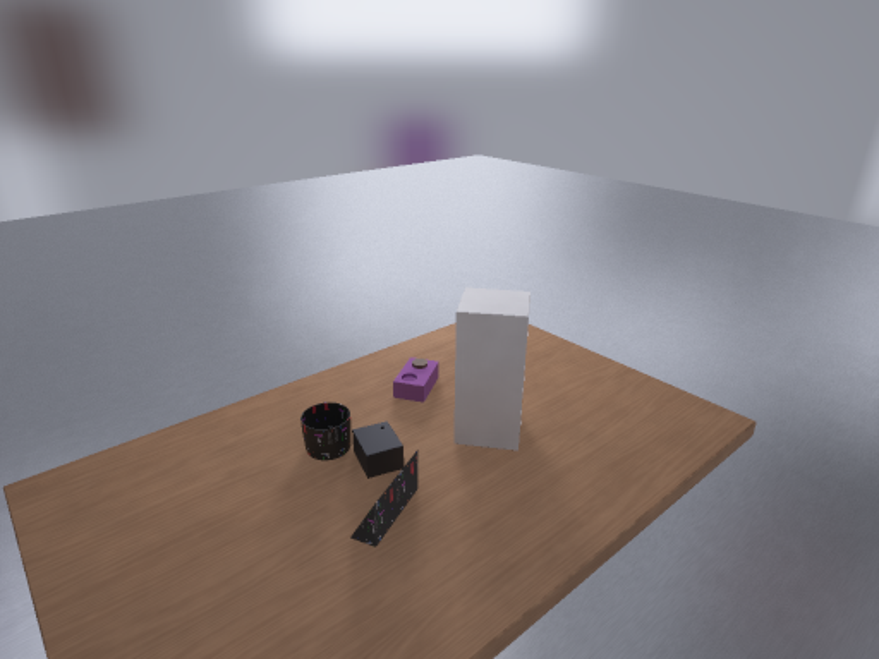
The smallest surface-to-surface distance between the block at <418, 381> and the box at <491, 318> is 6.6 cm.
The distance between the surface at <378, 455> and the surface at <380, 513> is 11.5 cm.
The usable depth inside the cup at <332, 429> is 4.9 cm.
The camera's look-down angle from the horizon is 26°.
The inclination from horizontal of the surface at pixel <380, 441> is 1°.
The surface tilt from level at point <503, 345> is 90°.
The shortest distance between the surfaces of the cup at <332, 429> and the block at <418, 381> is 12.3 cm.
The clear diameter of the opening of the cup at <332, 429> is 6.6 cm.
